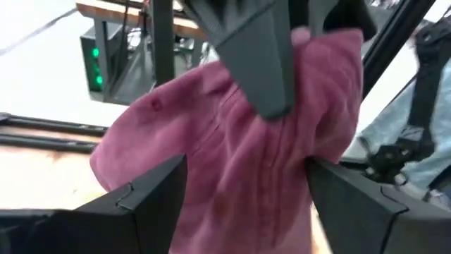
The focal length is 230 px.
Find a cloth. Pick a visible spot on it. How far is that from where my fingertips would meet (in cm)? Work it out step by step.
Where the fingertips would meet: at (248, 168), depth ≈ 11.0 cm
Cloth: at (244, 215), depth ≈ 10.6 cm
Forward = object depth - fingertip depth = 10.6 - 11.0 = -0.4 cm
Right of the fingertips ≈ -0.2 cm
Down from the fingertips ≈ 2.1 cm
Straight-line distance = sqrt(forward^2 + right^2 + down^2) = sqrt((-0.4)^2 + (-0.2)^2 + 2.1^2) = 2.1 cm
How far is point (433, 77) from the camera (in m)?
0.496
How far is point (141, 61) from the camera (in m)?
2.413
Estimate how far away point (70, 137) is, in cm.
50.2
